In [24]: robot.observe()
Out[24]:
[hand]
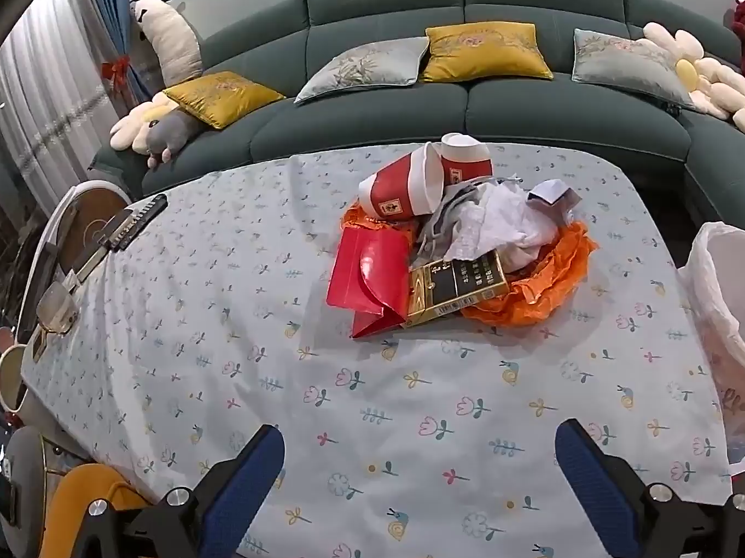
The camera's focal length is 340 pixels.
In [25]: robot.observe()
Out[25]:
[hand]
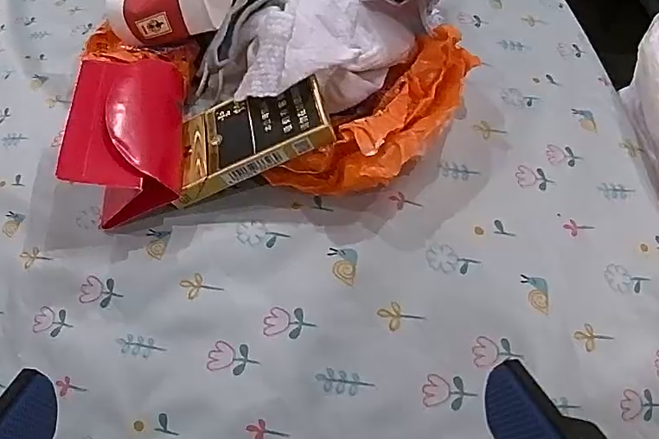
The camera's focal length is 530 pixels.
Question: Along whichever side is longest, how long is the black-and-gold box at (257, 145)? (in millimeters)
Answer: 83

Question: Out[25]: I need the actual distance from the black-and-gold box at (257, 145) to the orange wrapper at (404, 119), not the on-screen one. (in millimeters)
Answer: 81

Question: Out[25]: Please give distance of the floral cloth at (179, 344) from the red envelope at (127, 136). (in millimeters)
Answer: 108

